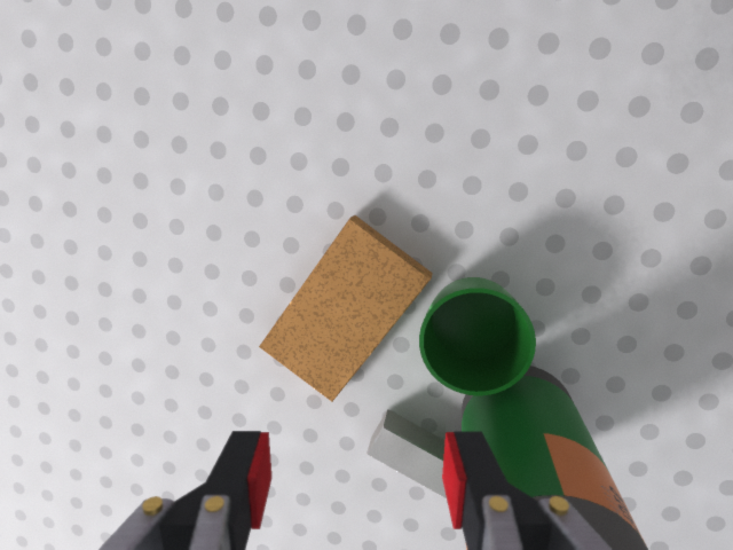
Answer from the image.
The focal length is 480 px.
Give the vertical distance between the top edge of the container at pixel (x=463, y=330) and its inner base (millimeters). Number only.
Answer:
34
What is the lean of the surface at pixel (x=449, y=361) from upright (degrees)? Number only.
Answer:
6
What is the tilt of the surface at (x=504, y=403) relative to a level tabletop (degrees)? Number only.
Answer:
90
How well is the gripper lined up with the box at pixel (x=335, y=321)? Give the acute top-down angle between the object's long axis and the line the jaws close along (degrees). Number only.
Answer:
55
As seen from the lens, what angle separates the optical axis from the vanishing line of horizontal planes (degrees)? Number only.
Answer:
74
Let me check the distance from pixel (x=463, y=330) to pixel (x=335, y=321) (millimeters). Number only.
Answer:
71
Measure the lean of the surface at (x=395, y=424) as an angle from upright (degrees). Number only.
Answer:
0
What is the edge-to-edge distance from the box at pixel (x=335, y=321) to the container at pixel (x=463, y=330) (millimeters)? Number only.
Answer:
8
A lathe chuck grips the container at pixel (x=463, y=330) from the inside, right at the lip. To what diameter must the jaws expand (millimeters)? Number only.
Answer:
50
